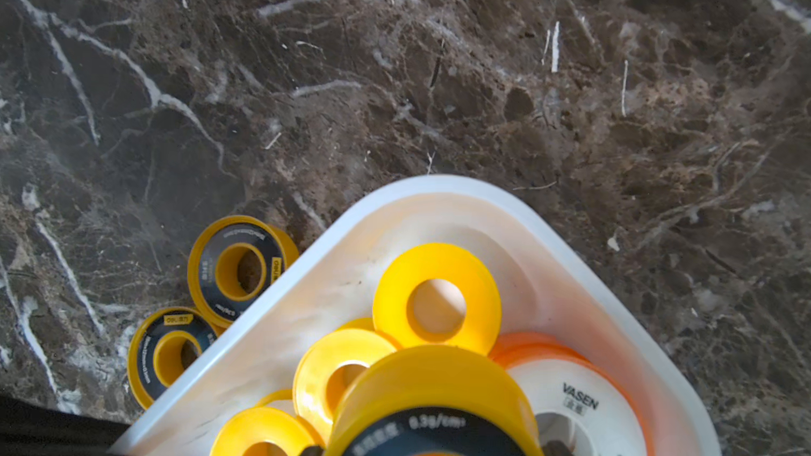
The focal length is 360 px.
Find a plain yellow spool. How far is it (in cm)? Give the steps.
Pixel: (430, 262)
Edge pixels: (376, 291), (500, 302)
Apparent size = sqrt((500 - 376)^2 + (302 - 291)^2) = 124 px
Actual size ≈ 5.3 cm
Depth = focal length * actual size / apparent size = 360 * 5.3 / 124 = 15.4 cm
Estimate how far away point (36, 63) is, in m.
0.233
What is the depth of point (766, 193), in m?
0.181
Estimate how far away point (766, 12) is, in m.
0.186
